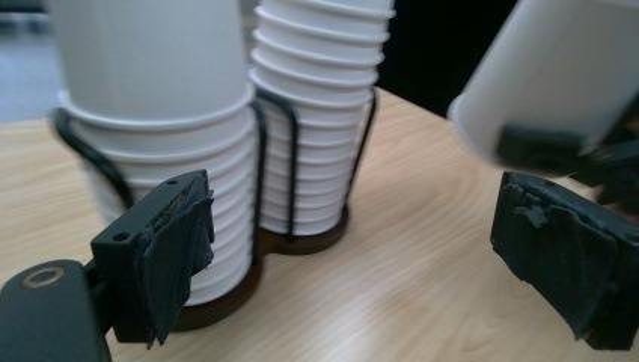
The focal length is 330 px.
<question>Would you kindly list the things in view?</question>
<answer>White cups, cup holder, table, grippers</answer>
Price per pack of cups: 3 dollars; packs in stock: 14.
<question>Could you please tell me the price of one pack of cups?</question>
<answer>One pack of cups costs 3 dollars.</answer>
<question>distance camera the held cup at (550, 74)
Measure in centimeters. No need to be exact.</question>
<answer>16</answer>
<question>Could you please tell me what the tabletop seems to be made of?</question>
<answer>Light-coloured wood</answer>
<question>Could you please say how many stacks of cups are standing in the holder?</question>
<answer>Two</answer>
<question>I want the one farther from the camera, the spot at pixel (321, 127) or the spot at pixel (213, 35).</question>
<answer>spot at pixel (321, 127)</answer>
